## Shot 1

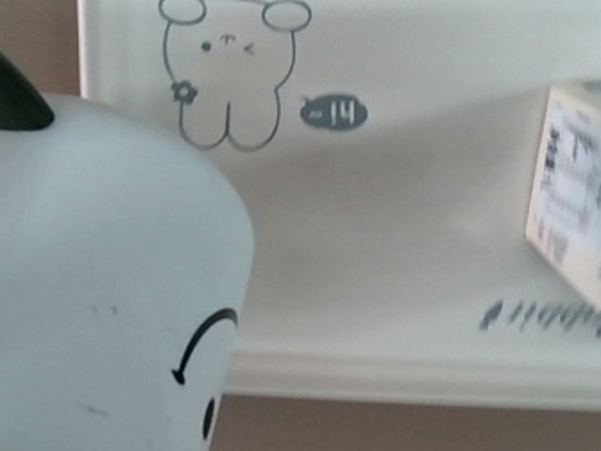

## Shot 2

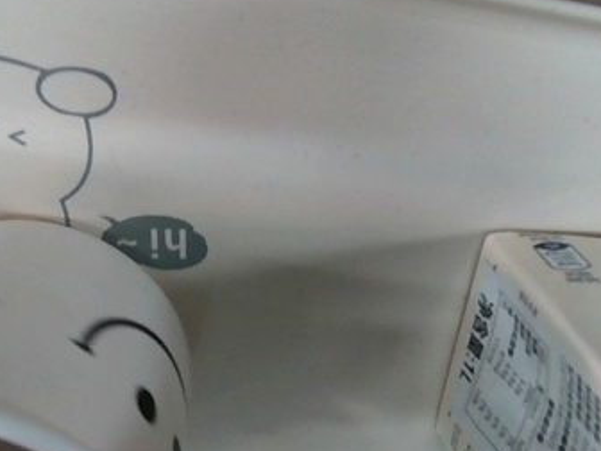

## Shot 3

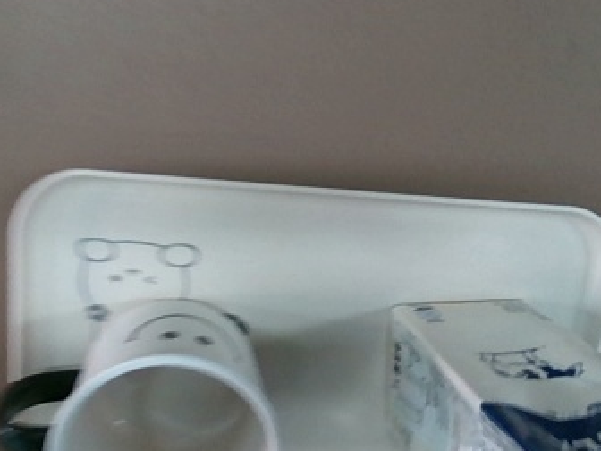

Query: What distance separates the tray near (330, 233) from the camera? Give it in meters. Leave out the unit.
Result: 0.353
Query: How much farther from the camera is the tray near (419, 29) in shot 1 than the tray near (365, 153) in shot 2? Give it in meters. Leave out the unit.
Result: 0.104
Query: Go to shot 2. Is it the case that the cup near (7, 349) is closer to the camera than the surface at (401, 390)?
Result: yes
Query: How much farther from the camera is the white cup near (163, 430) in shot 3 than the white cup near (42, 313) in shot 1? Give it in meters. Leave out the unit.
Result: 0.240
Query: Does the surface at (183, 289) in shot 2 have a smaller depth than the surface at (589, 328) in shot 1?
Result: yes
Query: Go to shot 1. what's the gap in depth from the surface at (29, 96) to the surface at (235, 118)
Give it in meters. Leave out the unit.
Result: 0.159
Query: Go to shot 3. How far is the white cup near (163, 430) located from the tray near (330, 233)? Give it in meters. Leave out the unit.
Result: 0.137
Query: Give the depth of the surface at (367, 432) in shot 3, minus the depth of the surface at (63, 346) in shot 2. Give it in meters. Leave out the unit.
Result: 0.266
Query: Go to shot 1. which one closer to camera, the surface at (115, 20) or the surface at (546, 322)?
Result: surface at (115, 20)
